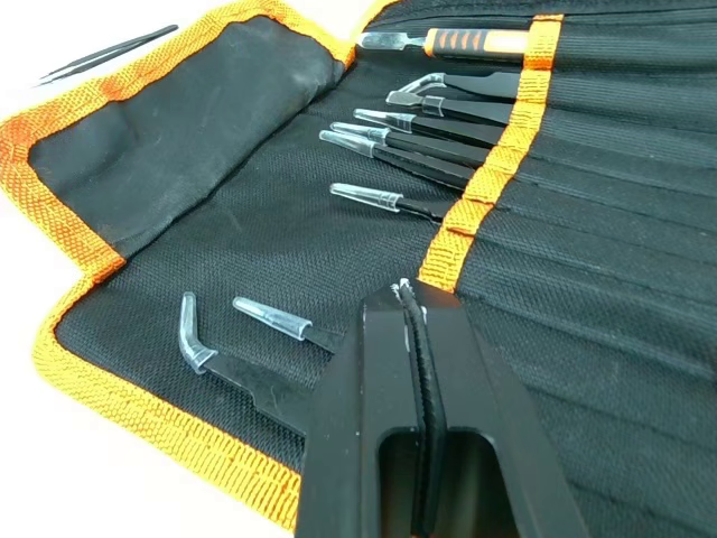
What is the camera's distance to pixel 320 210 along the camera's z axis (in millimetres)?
142

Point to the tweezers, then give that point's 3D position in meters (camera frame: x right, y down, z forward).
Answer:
[443, 139], at (0.031, -0.045, 0.158)

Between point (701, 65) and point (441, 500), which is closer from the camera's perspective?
point (441, 500)

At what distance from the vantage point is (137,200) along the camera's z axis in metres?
0.142

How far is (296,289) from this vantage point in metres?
0.121

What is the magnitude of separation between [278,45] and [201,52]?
1.34 inches

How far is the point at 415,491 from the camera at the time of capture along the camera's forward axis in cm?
6.0

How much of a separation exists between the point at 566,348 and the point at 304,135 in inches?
4.71

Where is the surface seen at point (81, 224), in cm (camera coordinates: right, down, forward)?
(-8.3, -1.2, 13.1)

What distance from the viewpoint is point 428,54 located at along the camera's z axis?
177 mm

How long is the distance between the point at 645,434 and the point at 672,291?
0.034 m

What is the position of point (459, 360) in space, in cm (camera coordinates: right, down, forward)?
(1.6, 1.5, 6.8)

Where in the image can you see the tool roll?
[270,214]

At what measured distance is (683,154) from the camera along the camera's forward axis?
128mm

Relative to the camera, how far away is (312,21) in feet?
0.663

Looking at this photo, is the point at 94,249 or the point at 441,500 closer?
the point at 441,500

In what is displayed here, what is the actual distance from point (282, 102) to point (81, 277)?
9.9 centimetres

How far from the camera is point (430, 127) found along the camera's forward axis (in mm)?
158

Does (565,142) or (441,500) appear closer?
(441,500)

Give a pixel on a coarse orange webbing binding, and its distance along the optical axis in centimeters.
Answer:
[106,387], 10.5 centimeters
